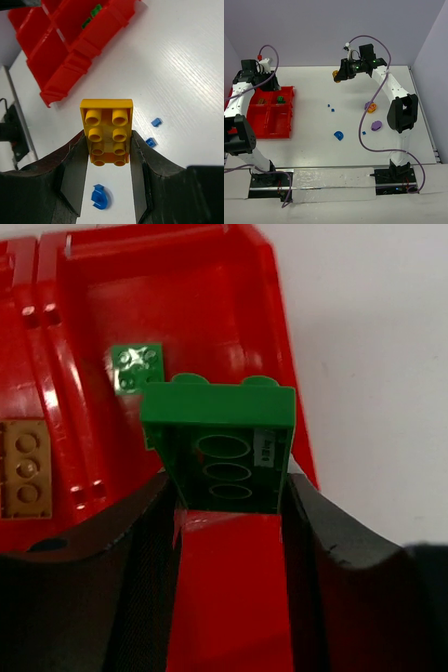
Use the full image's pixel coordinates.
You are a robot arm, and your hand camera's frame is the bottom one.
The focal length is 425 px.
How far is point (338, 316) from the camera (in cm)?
32.1
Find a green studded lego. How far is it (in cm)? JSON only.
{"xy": [220, 436], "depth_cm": 10.0}
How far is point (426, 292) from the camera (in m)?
0.335
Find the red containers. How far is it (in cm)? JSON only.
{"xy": [268, 293], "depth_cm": 22.8}
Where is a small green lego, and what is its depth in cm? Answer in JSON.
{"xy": [137, 366], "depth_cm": 26.8}
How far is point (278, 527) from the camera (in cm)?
32.7
